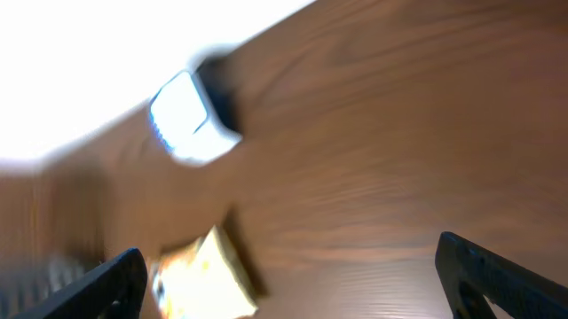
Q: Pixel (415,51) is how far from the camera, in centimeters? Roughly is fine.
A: ~32 cm.
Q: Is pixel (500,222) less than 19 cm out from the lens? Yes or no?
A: No.
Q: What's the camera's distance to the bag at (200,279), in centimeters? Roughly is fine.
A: ~44 cm.
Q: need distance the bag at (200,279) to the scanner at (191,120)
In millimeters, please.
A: ~242 mm.
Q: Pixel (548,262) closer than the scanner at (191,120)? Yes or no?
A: Yes.
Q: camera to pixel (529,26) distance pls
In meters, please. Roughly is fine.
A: ~0.27 m.
